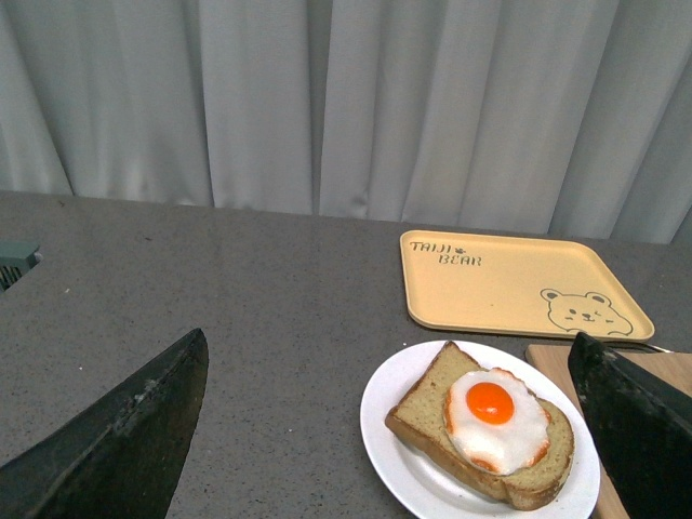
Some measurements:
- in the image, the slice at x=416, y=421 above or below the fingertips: below
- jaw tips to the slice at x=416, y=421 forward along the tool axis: 6.3 in
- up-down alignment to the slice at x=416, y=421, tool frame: 8.5 in down
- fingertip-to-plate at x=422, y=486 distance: 11.0 in
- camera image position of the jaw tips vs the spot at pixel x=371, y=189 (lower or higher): lower
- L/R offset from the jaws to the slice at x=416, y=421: 1.9 in to the right
